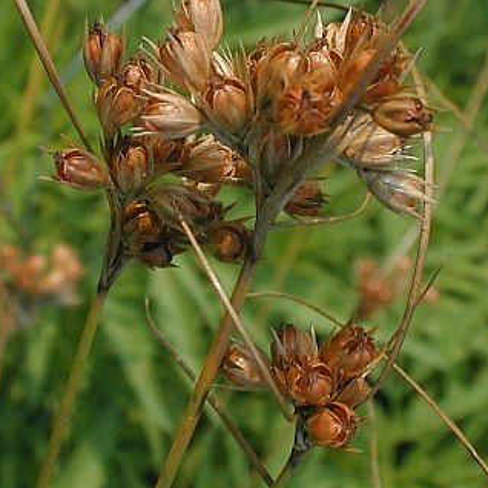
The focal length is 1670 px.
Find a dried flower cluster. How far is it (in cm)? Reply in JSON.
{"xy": [235, 126], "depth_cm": 9.0}
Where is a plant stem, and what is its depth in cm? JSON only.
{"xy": [66, 404], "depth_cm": 9.7}
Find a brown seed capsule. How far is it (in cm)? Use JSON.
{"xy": [396, 189], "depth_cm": 9.4}
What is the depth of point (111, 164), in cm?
9.6
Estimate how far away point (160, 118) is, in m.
0.09
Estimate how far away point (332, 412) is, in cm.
9.3
